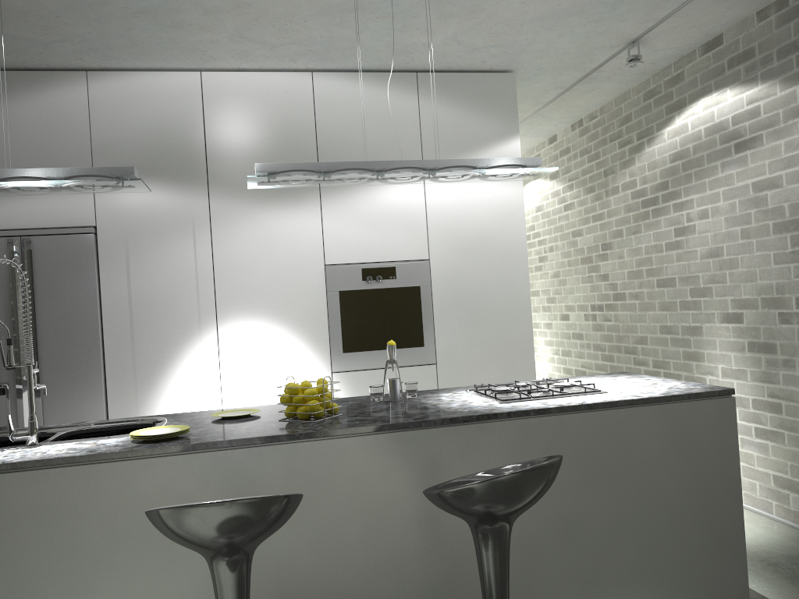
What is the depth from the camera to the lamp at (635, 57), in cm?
439.8
